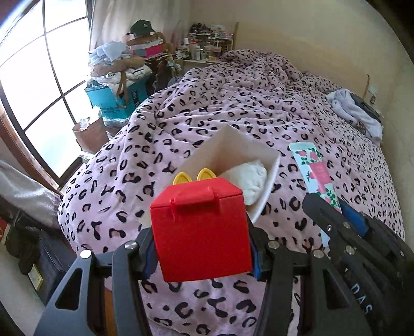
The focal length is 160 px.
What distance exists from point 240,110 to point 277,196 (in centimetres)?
37.5

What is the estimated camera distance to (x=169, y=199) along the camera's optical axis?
0.08 m

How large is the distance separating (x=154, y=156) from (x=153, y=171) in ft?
0.17

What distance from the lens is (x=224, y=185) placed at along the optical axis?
9.4 cm

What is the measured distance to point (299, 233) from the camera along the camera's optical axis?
31.5 cm

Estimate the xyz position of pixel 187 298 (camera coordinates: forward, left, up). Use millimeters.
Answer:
(228, 28, -233)

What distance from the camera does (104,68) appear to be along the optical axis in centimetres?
65.3

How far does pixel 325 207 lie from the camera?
9.2 cm

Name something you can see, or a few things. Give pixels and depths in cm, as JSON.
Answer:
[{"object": "red box", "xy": [200, 233], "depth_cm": 7.7}, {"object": "white tray", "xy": [233, 149], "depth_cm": 27.4}, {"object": "leopard-print bed", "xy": [259, 103], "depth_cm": 66.4}, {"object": "floral tube", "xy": [314, 168], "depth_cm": 11.7}]

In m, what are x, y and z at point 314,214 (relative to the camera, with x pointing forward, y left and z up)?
(0.100, -0.088, -0.032)

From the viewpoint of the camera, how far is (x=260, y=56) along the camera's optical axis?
1.00 metres

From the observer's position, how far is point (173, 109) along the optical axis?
22.01 inches

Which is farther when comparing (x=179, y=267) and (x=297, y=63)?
(x=297, y=63)

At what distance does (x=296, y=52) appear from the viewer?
1060 millimetres

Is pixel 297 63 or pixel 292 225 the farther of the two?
pixel 297 63

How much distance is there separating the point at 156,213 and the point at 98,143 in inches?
44.32

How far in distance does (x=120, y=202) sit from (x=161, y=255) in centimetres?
32.9

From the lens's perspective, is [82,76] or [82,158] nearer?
[82,76]
